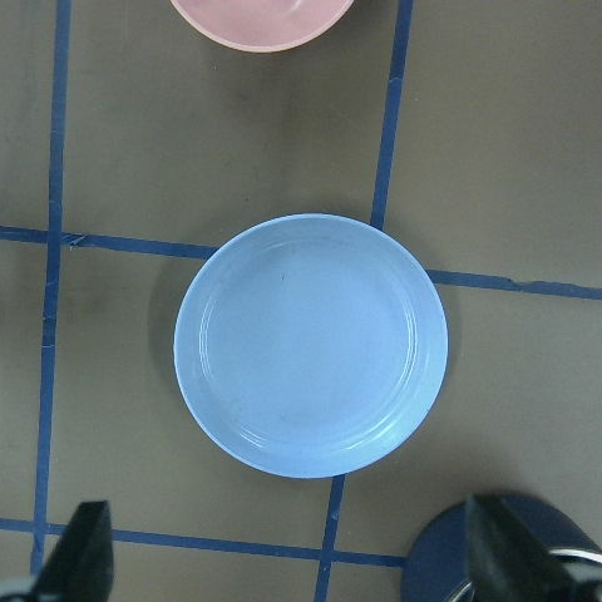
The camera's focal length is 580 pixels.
**What lateral offset do the fingertips have to make up to be aligned with the pink plate at (255, 25)?**
left: 0.4 cm

**What's the range from the camera to the pink plate at (255, 25)?**
39.6 cm

**How far are the pincers' tips from the white plate at (310, 345)?**
29.3 cm

